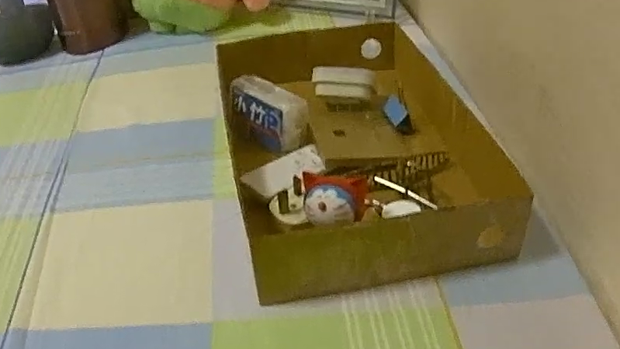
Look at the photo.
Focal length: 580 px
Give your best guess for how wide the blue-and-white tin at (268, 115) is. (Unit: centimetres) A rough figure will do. 6 cm
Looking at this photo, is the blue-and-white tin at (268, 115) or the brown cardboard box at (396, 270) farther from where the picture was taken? the blue-and-white tin
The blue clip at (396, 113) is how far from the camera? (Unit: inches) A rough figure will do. 22 in
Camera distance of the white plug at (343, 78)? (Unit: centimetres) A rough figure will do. 56 cm
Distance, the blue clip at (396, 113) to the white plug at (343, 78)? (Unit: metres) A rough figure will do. 0.06 m
